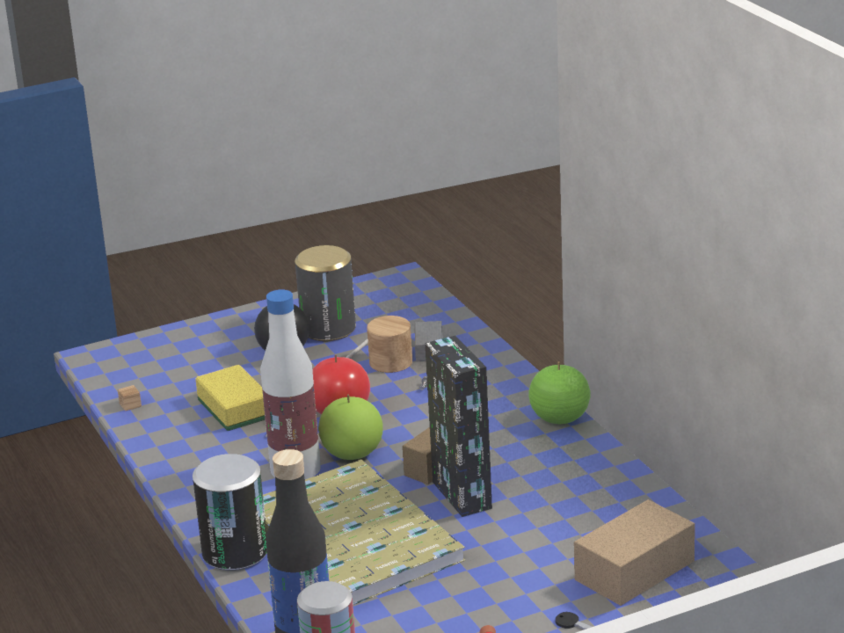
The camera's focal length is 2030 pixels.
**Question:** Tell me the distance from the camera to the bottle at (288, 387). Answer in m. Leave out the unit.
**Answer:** 2.33

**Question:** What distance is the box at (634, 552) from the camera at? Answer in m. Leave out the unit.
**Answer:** 2.14

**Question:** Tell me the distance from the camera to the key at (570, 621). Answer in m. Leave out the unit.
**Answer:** 2.11

